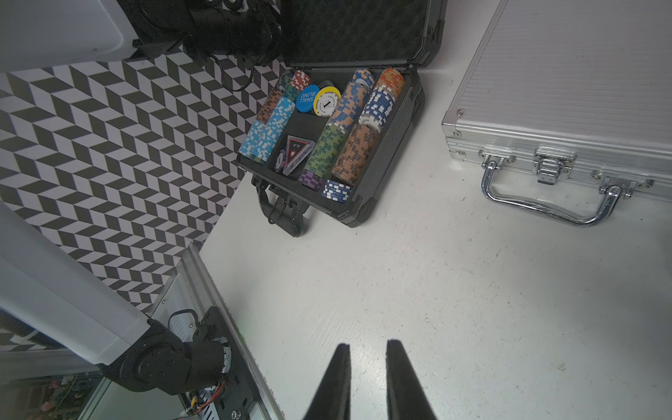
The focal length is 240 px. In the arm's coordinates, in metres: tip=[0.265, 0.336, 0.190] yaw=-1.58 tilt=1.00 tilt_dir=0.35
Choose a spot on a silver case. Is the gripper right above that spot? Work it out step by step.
Silver case: pixel (565, 86)
Going straight down, the gripper lands at: (433, 341)
Offset right in the picture ≈ 0.145 m
Offset up in the picture ≈ 0.183 m
Picture right, in the arm's axes = (cos(yaw), sin(yaw)) = (cos(-1.58), sin(-1.58)) = (-0.009, -1.000)
Picture up, in the arm's axes = (-sin(yaw), cos(yaw)) = (1.000, -0.009)
Move = offset right * picture right + offset up * picture up = 0.145 * (-0.009, -1.000) + 0.183 * (1.000, -0.009) = (0.182, -0.147) m
New position = tip + move = (0.265, 0.336) + (0.182, -0.147) = (0.447, 0.189) m
Length of the move = sqrt(0.182^2 + (-0.147)^2) = 0.234 m
Lined up (within 0.02 m)? 0.234 >= 0.02, so no
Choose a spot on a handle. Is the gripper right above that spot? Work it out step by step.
Handle: pixel (612, 193)
Going straight down, the gripper lands at: (433, 341)
Offset right in the picture ≈ 0.162 m
Offset up in the picture ≈ 0.106 m
Picture right, in the arm's axes = (cos(yaw), sin(yaw)) = (cos(-1.58), sin(-1.58)) = (-0.009, -1.000)
Picture up, in the arm's axes = (-sin(yaw), cos(yaw)) = (1.000, -0.009)
Move = offset right * picture right + offset up * picture up = 0.162 * (-0.009, -1.000) + 0.106 * (1.000, -0.009) = (0.105, -0.163) m
New position = tip + move = (0.265, 0.336) + (0.105, -0.163) = (0.370, 0.173) m
Length of the move = sqrt(0.105^2 + (-0.163)^2) = 0.194 m
Lined up (within 0.02 m)? 0.194 >= 0.02, so no
